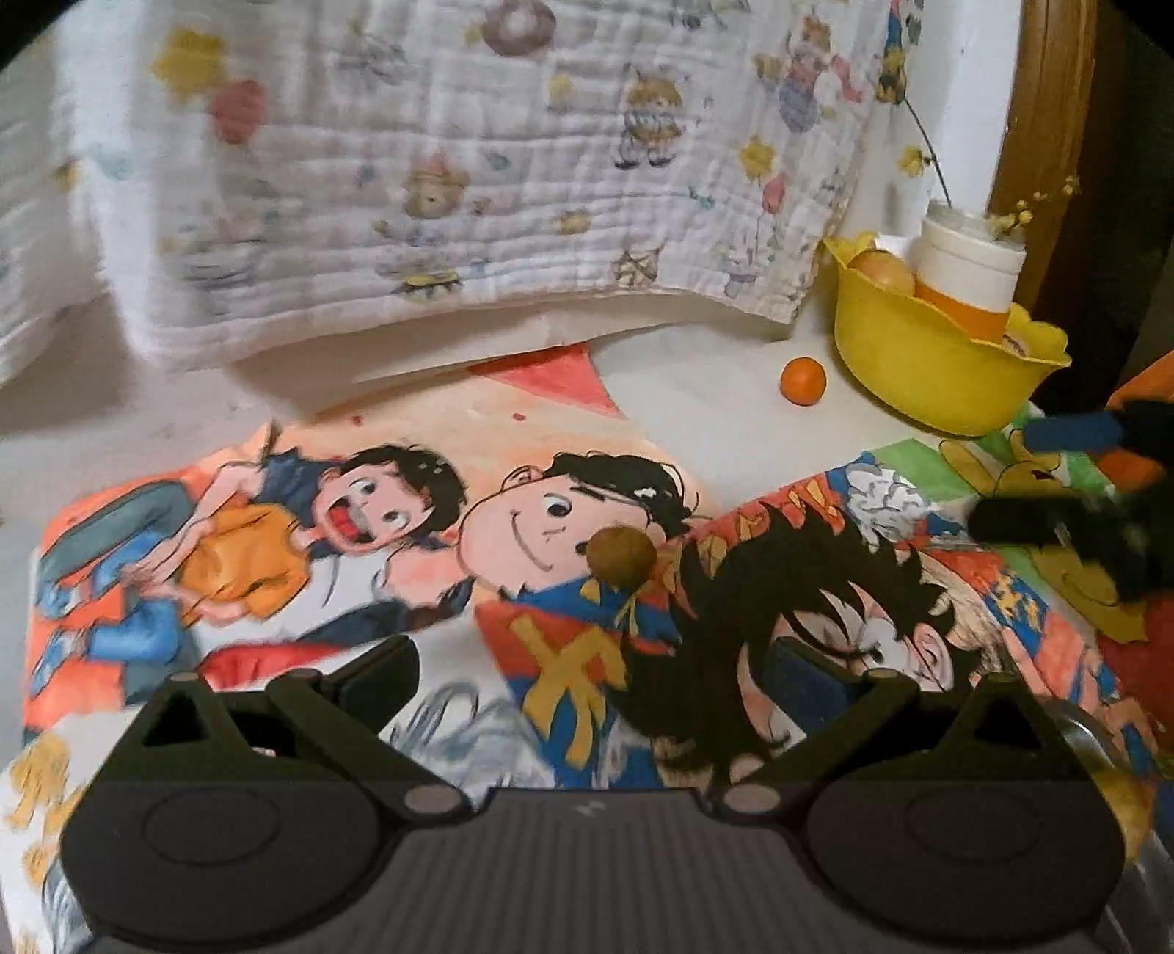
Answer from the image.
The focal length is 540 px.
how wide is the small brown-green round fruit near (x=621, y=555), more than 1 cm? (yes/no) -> Yes
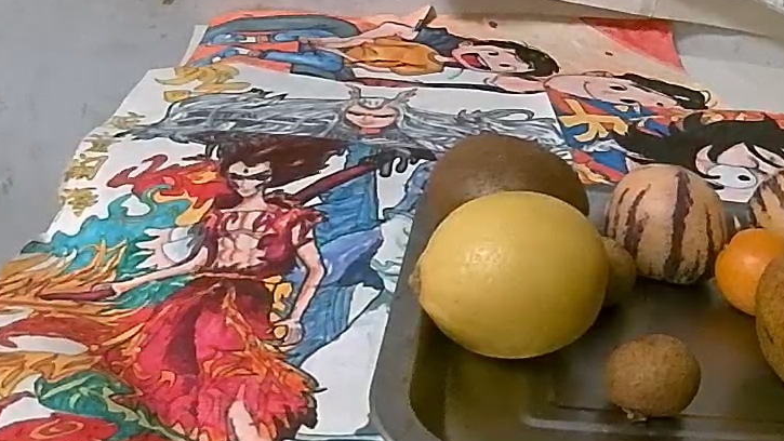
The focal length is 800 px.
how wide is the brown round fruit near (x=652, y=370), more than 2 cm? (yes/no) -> Yes
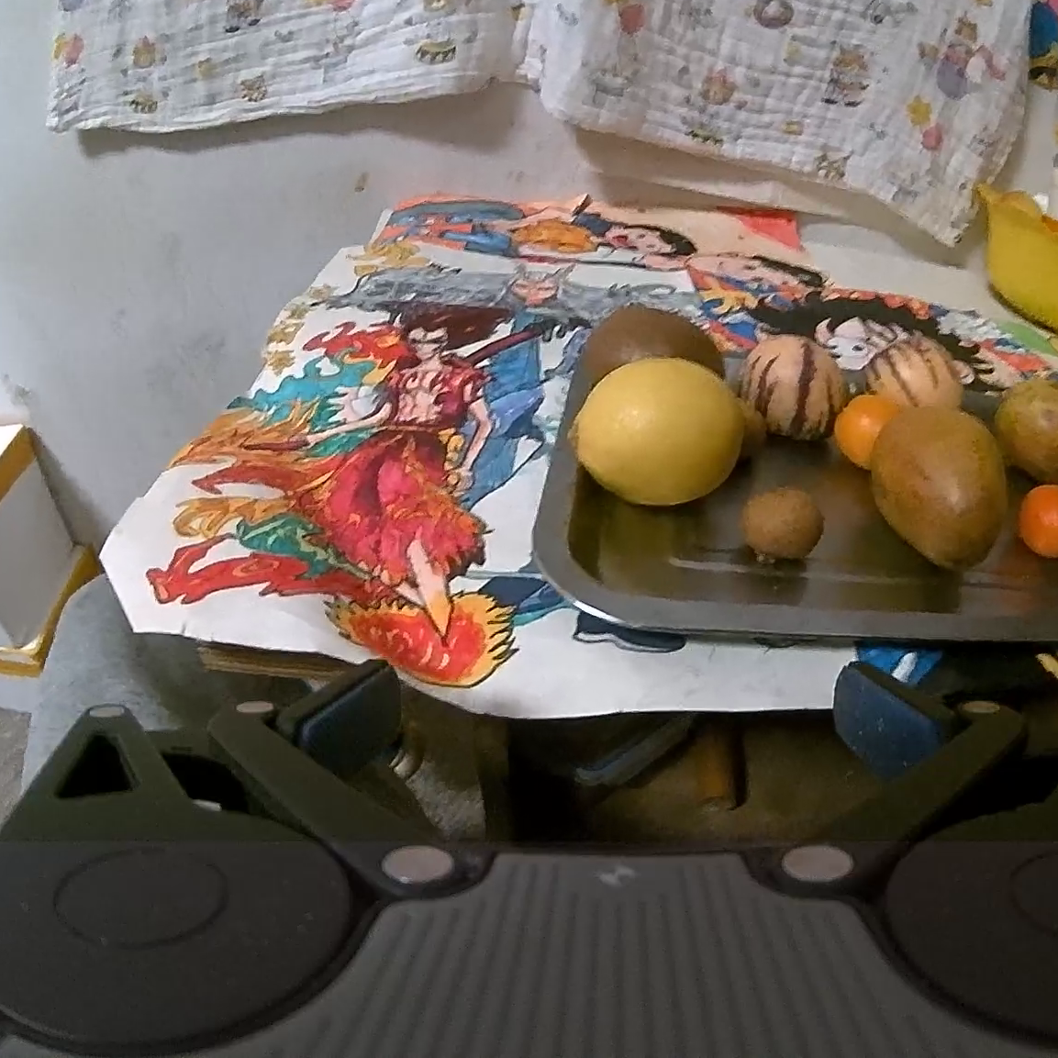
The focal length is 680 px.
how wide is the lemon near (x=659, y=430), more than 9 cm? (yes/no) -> No
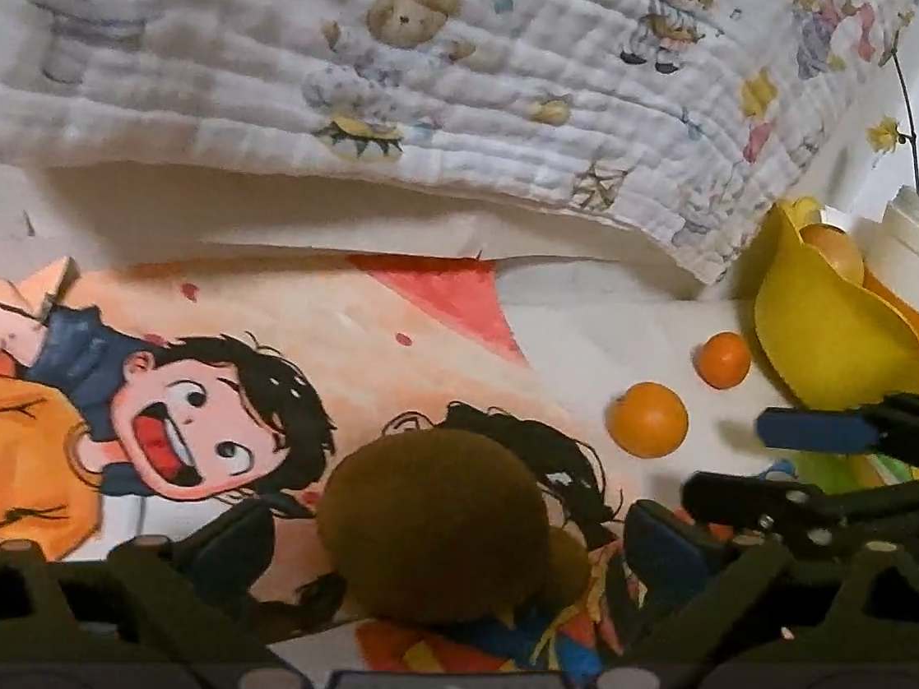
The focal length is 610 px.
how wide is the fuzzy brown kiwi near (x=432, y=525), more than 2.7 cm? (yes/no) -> Yes
